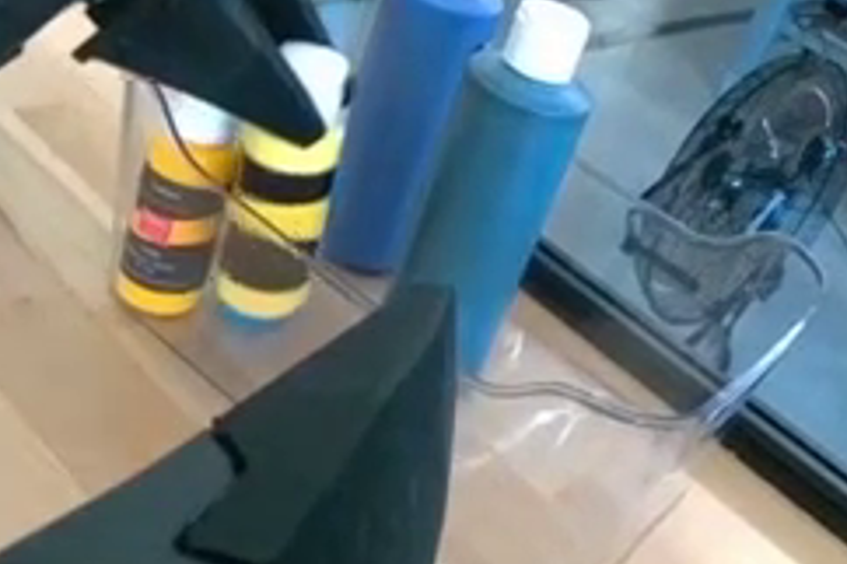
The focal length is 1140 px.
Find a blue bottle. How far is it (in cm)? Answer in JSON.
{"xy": [523, 103], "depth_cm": 38.9}
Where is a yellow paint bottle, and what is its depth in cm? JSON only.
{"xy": [281, 197], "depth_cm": 39.7}
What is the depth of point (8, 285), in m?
0.435
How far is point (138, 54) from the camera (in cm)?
35.3
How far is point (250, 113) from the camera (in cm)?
37.5
